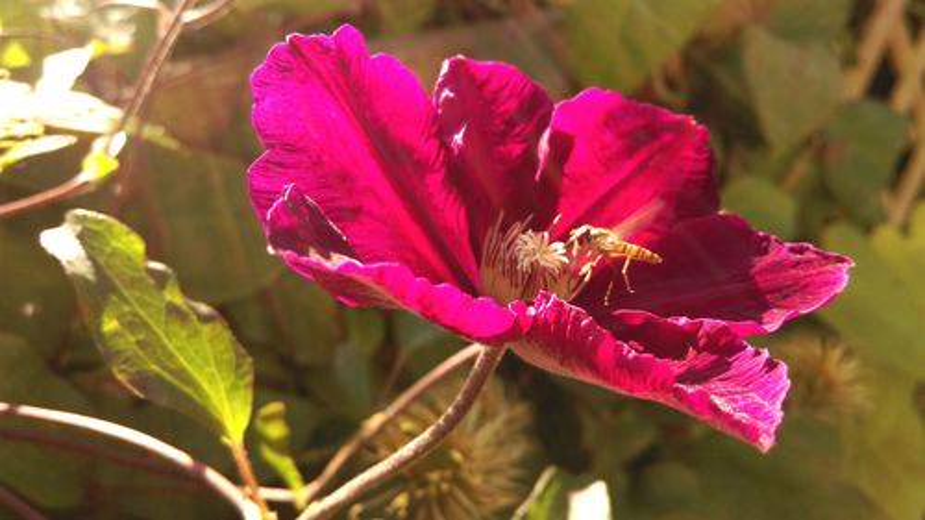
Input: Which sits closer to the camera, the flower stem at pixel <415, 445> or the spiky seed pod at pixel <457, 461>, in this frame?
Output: The flower stem.
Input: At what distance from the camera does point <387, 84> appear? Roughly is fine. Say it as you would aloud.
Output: Fourteen inches.
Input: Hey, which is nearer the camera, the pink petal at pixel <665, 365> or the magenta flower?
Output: The pink petal.
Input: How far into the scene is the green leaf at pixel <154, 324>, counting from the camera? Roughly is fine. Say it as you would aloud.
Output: Fifteen inches.
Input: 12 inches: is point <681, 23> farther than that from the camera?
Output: Yes.
